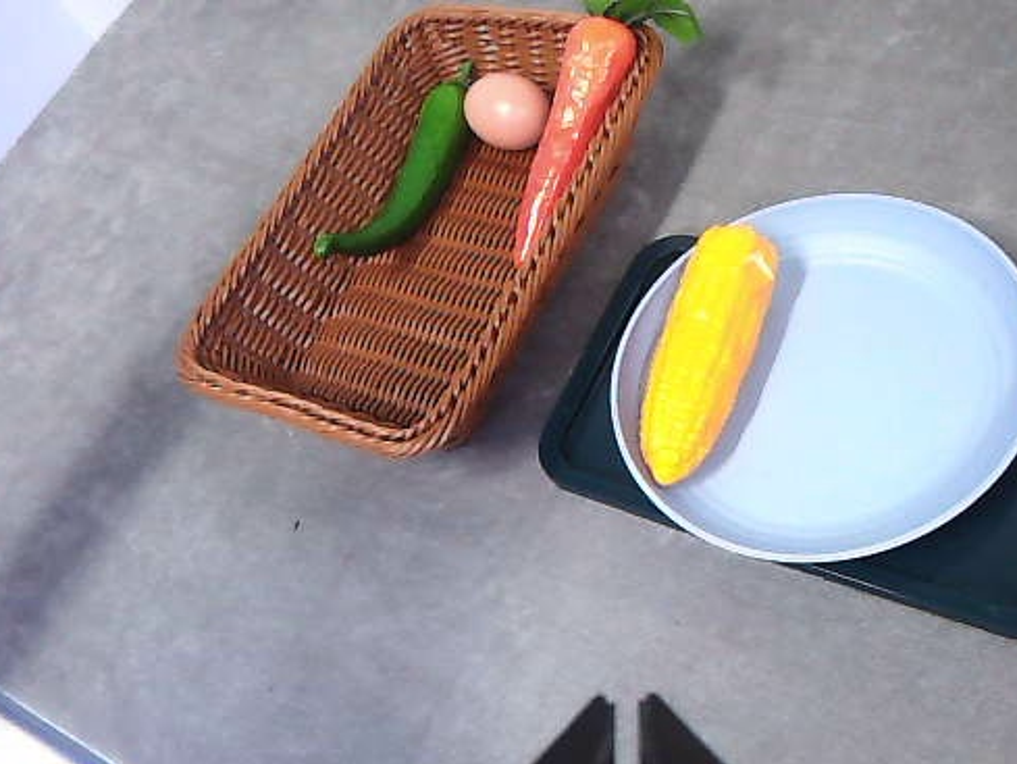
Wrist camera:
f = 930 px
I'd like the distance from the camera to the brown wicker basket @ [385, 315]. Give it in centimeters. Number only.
55.6
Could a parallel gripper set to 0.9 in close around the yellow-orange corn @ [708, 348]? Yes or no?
no
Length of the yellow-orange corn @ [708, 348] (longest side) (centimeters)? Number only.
13.1
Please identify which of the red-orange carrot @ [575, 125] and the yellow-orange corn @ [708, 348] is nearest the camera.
yellow-orange corn
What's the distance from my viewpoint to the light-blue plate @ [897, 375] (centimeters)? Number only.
44.7
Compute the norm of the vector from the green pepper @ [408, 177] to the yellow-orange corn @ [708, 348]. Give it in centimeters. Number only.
24.2
